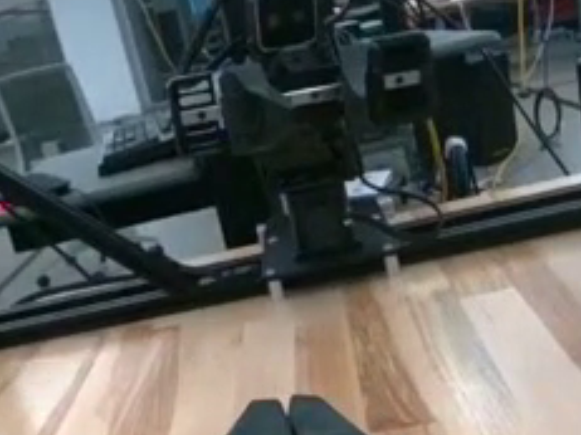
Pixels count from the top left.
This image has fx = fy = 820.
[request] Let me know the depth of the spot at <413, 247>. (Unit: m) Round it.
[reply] About 0.78 meters
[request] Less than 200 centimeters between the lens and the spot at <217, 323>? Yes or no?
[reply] Yes
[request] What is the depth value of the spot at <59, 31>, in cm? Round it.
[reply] About 457 centimeters
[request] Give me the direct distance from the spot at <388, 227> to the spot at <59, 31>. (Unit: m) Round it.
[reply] About 4.17 meters
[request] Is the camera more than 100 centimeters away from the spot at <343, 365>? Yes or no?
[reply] No
